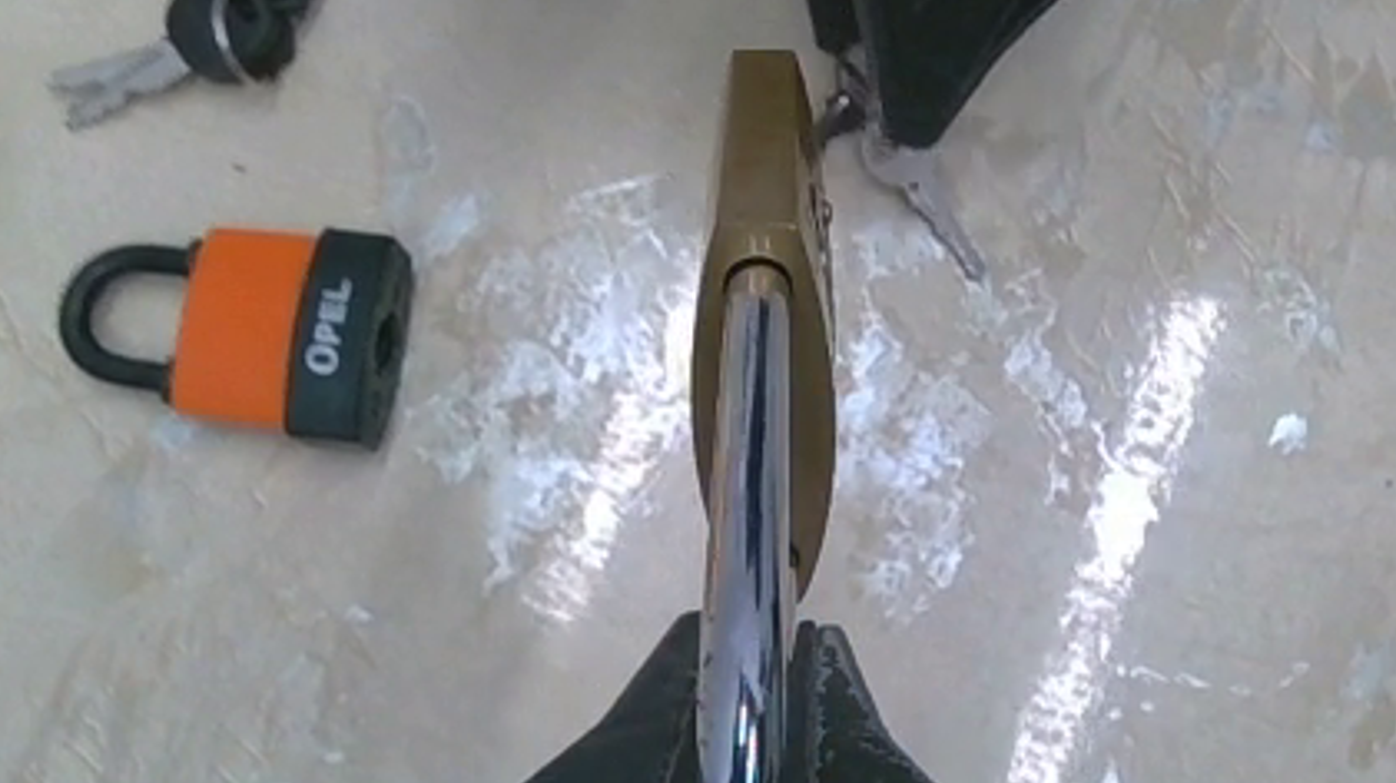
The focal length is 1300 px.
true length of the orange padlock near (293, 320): 7 centimetres.
